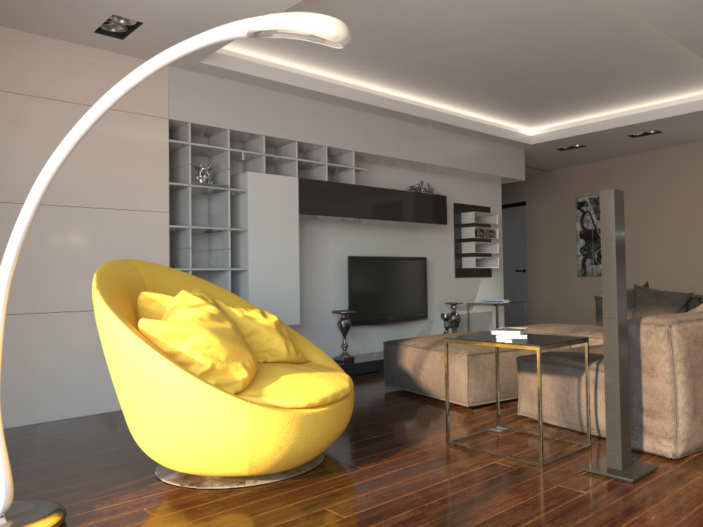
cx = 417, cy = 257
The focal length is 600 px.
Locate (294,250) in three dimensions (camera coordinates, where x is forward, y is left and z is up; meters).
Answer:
(5.23, 1.07, 0.06)

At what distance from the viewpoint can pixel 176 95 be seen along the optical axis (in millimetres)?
4540

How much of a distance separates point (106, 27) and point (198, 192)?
1.44 m

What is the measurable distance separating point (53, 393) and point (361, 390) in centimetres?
210

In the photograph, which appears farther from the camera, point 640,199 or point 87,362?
point 640,199

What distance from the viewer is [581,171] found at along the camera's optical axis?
29.1ft

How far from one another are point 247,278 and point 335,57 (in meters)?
1.94

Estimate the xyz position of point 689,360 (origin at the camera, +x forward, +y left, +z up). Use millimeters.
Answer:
(2883, -1296, -492)

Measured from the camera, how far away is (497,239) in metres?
7.87

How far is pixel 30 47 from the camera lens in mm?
3876

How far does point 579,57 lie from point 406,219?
227 cm

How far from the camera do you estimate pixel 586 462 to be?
2.86m

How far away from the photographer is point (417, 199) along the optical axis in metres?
6.32

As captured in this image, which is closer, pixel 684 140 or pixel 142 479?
pixel 142 479

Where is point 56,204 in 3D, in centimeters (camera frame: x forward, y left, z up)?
(395, 236, 34)

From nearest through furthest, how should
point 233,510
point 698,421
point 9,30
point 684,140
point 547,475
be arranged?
1. point 233,510
2. point 547,475
3. point 698,421
4. point 9,30
5. point 684,140

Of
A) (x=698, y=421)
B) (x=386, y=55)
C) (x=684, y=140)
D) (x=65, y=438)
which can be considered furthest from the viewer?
(x=684, y=140)

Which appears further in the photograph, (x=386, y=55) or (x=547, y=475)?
(x=386, y=55)

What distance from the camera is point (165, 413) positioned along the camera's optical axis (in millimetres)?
2262

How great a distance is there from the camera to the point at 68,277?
399 centimetres

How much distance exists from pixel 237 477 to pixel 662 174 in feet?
22.3

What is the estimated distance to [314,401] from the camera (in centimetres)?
259

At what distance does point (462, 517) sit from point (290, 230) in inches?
136
